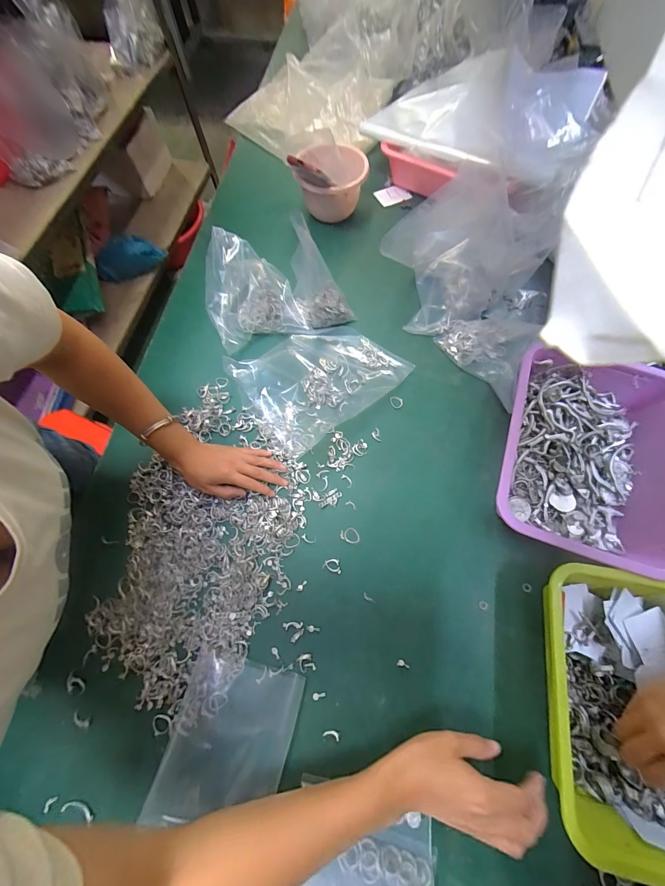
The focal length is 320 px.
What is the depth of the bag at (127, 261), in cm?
127.6
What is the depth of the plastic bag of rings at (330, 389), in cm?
55.1
